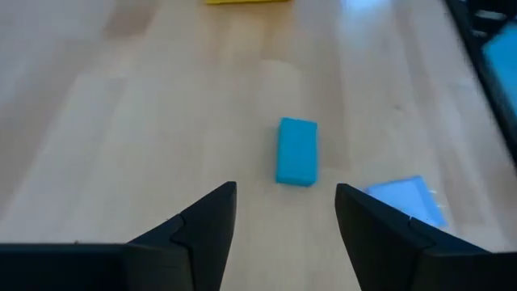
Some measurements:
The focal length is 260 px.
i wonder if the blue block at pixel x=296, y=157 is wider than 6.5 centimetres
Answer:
no
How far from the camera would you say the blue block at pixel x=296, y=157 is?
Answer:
23.4 centimetres
